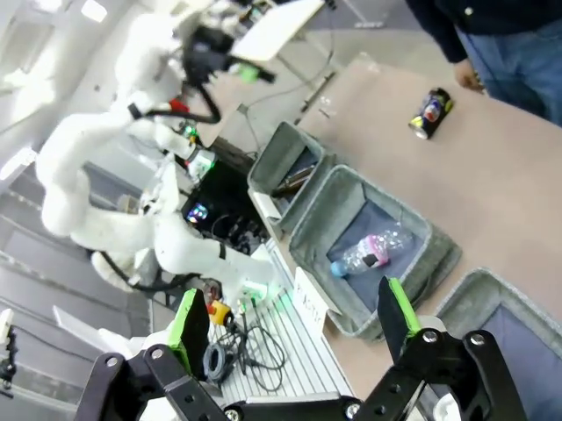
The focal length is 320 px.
Judge whether the spot at 221,256 lies more than 90 inches away from the camera.
No.
Between the spot at 442,374 and the spot at 552,239, which is nearer the lens?
The spot at 442,374.
Can you tell how far the spot at 255,228 is from the camera?
About 99.0 inches.
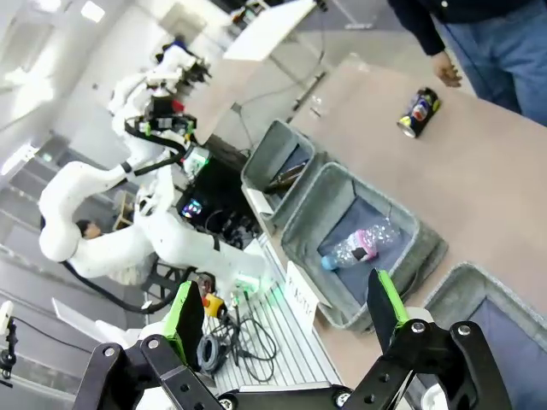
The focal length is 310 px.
Judge whether the spot at 86,61 lies more than 70 inches away from the camera.
Yes.
Between the spot at 444,235 and the spot at 182,232, which is nearer the lens?
The spot at 444,235.
Can you tell how far the spot at 397,203 is from the camera?
About 18.8 inches.
